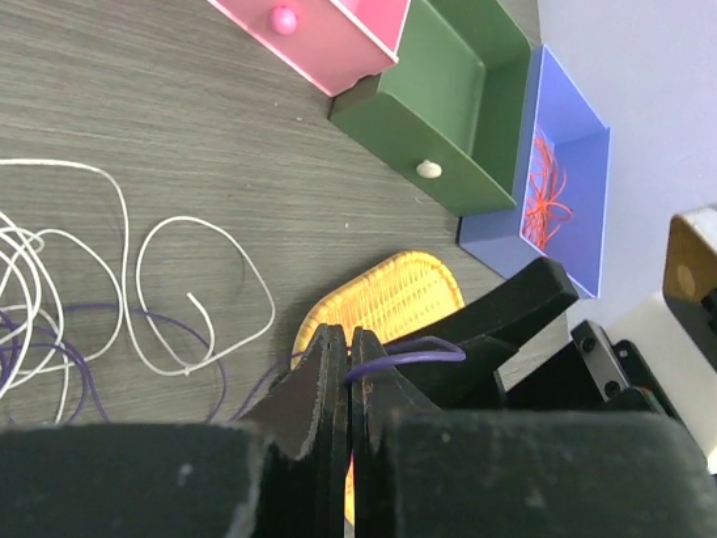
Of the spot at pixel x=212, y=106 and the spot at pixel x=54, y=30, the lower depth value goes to the spot at pixel x=54, y=30.
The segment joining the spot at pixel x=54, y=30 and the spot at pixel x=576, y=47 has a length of 0.66 m.
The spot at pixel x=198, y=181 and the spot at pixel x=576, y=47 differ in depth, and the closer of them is the spot at pixel x=198, y=181.
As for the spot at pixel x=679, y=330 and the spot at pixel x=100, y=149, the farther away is the spot at pixel x=100, y=149.
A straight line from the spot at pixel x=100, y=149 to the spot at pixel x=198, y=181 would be 0.06 m long.
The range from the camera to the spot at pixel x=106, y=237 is 0.29 m.
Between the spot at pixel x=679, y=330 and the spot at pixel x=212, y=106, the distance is 0.30 m.
